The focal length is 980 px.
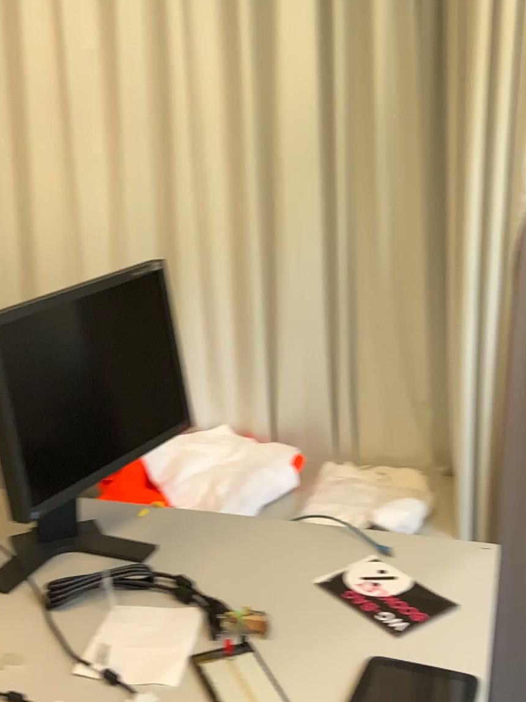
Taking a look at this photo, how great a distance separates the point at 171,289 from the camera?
2.35 meters

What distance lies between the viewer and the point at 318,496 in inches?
87.7

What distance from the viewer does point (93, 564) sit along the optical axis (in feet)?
6.02

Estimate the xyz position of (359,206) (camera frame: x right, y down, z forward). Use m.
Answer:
(0.21, -0.32, 2.12)

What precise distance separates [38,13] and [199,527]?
1148mm

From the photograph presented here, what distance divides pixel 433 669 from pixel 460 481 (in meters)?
0.60

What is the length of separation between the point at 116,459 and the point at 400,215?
789mm

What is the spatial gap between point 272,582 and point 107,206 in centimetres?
97

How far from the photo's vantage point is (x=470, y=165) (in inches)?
73.3

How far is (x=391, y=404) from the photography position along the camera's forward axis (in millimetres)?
2306

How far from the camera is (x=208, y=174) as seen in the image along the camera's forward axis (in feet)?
7.21

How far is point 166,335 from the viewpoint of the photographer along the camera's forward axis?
205 cm

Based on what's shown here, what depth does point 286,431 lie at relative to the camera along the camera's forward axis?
2409 millimetres

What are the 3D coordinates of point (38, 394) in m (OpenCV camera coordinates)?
(-0.39, 0.07, 1.72)

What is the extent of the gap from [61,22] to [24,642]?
129 cm

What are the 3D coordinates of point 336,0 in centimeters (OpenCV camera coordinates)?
(15, -72, 195)

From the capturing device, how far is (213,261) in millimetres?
2295
